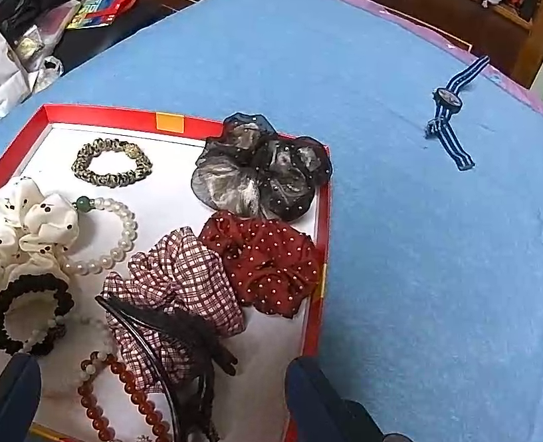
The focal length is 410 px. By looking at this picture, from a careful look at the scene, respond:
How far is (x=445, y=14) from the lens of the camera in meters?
0.708

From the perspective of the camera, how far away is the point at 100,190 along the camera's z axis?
0.302m

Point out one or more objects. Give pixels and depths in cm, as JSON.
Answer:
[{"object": "red tray", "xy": [310, 319], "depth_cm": 25.8}, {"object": "blue table", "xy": [469, 299], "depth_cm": 31.3}]

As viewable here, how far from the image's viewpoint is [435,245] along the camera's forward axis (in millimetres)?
340

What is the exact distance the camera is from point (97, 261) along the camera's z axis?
0.847 ft

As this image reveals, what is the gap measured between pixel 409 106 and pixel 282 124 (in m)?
0.177

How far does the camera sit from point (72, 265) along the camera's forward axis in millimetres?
250

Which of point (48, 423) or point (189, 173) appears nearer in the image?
point (48, 423)

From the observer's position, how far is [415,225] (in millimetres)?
348

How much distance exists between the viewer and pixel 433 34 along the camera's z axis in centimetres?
61.9

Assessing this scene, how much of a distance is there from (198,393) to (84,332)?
0.274ft

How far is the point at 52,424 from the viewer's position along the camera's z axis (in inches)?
7.67

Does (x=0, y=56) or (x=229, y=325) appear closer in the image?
(x=229, y=325)

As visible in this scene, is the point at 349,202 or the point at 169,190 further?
the point at 349,202

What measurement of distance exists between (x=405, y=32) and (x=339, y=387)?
0.577 metres

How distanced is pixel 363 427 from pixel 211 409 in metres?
0.149

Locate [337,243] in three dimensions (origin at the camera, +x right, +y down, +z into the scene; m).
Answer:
(0.053, 0.017, 0.320)

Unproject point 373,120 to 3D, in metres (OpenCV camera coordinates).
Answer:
(0.115, -0.108, 0.429)
